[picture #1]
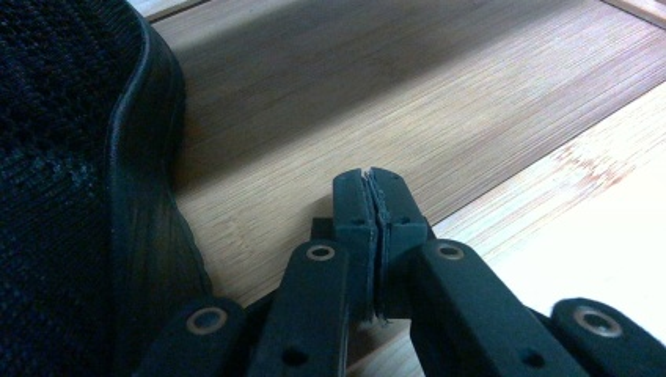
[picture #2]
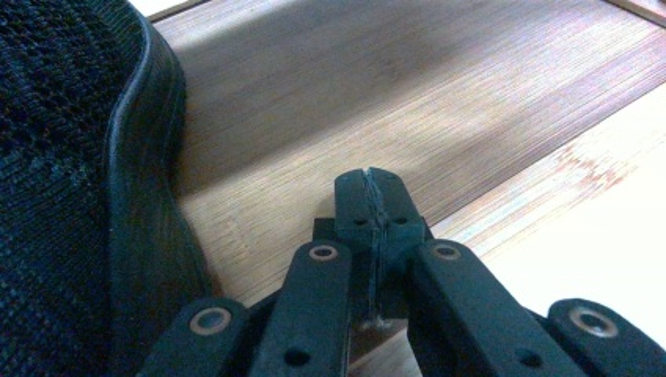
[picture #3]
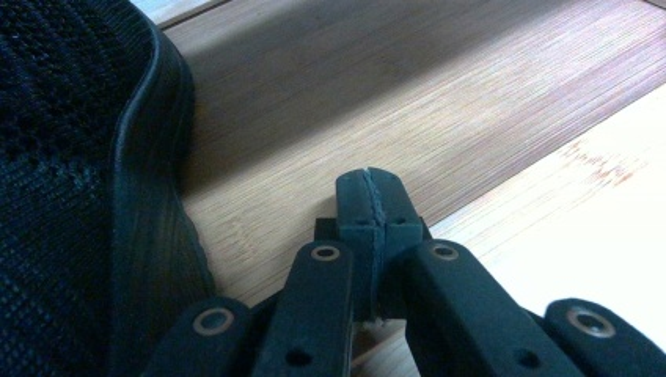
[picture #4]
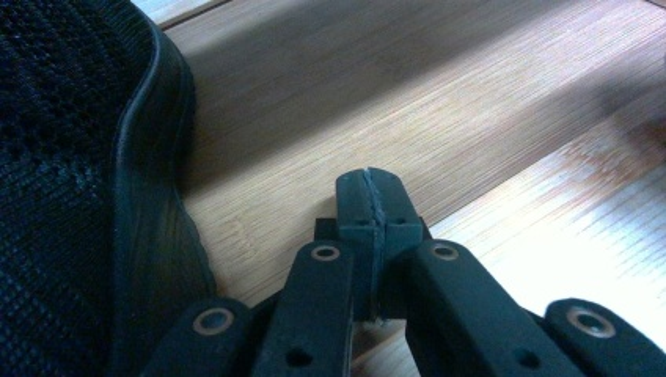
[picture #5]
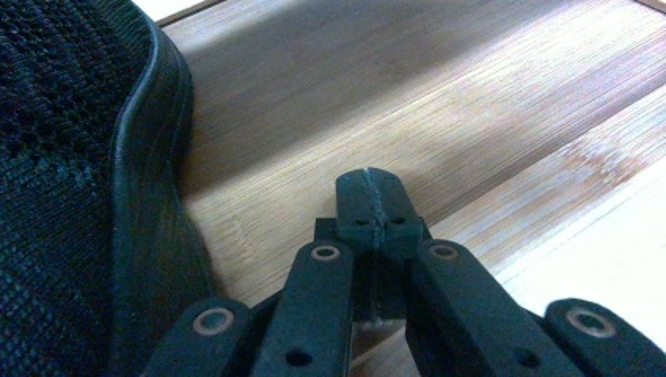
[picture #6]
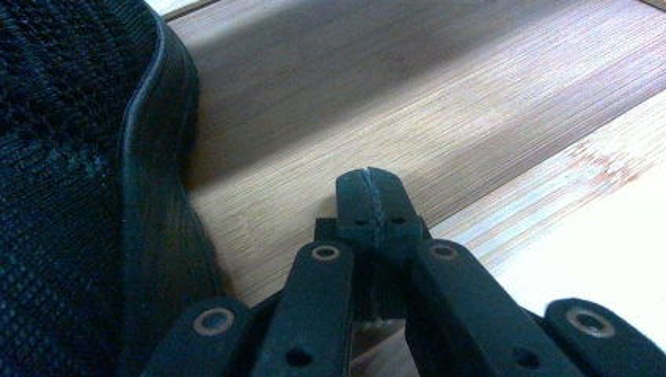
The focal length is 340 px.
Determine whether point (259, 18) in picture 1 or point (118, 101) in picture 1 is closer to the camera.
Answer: Point (118, 101) in picture 1 is nearer the lens.
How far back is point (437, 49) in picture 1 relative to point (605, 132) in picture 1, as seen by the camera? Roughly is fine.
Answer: 0.04 meters, approximately.
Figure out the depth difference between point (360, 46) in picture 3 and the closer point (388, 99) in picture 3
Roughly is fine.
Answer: by 0.02 meters
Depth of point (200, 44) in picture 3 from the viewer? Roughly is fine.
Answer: Looks like 0.19 meters.
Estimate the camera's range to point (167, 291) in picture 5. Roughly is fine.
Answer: Around 0.08 meters.
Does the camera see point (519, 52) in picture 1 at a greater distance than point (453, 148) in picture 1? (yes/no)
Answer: yes
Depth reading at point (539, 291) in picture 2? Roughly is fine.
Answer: Its depth is about 0.10 meters.
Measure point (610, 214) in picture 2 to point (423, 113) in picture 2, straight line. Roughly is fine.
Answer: approx 0.07 meters
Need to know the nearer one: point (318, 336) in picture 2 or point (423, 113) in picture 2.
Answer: Point (318, 336) in picture 2, I think.
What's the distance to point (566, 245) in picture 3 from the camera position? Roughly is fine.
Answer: About 0.10 meters.
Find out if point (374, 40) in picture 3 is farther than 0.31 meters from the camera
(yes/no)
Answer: no
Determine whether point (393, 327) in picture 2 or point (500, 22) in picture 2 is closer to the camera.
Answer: Going with point (393, 327) in picture 2.
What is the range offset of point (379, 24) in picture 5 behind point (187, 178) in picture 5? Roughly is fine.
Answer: Close to 0.04 meters.
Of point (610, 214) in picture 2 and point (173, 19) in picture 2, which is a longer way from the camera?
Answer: Point (173, 19) in picture 2 lies farther out.
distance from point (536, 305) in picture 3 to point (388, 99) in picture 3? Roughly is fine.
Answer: roughly 0.09 meters
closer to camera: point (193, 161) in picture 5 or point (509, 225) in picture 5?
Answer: Point (509, 225) in picture 5.
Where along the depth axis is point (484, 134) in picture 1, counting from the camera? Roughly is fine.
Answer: Point (484, 134) in picture 1 sits about 0.13 meters away.
